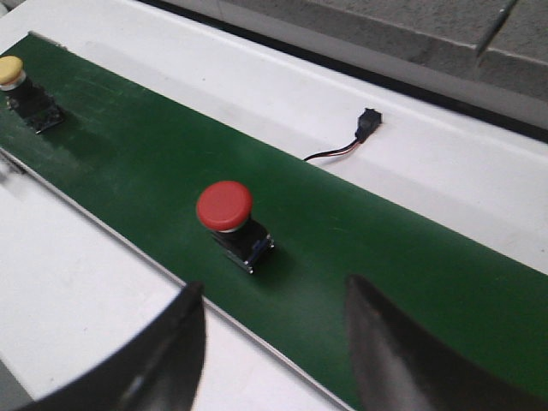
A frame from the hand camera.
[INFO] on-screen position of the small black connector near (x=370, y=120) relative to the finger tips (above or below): above
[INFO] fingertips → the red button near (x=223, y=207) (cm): 15.9
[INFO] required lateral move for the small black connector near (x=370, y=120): right
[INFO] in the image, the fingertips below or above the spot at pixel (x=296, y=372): above
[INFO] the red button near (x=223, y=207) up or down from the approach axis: down
